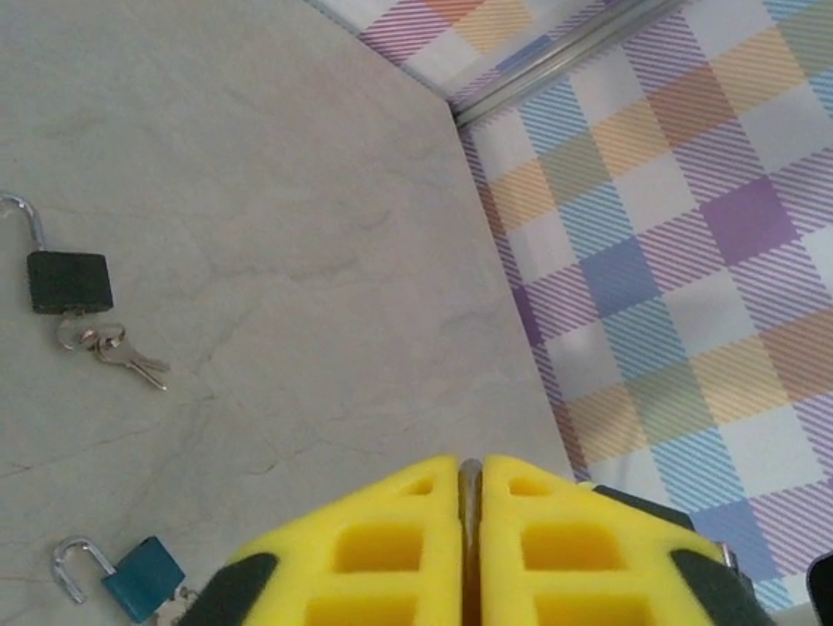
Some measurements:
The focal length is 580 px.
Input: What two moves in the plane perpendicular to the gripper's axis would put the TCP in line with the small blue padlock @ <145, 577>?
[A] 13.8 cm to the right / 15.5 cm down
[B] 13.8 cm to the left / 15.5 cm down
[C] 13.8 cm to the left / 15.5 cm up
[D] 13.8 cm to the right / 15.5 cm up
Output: [B] 13.8 cm to the left / 15.5 cm down
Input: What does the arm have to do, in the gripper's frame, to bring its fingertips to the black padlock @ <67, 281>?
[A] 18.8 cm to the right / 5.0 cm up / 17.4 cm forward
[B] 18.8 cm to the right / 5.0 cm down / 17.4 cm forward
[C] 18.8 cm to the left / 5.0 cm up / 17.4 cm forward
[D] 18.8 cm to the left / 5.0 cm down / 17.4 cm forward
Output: [D] 18.8 cm to the left / 5.0 cm down / 17.4 cm forward
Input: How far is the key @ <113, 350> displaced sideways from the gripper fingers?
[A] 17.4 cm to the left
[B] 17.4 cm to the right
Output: [A] 17.4 cm to the left
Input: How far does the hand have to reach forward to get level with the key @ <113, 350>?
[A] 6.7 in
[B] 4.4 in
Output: [A] 6.7 in
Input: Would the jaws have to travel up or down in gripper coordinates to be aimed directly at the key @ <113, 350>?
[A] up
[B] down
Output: [B] down
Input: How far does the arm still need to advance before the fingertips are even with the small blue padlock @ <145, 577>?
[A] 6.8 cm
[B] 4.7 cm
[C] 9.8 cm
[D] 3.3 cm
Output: [C] 9.8 cm
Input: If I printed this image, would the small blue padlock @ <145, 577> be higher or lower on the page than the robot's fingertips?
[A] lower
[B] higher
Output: [A] lower
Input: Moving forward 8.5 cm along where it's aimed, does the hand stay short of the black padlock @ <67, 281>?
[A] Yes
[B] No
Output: [A] Yes
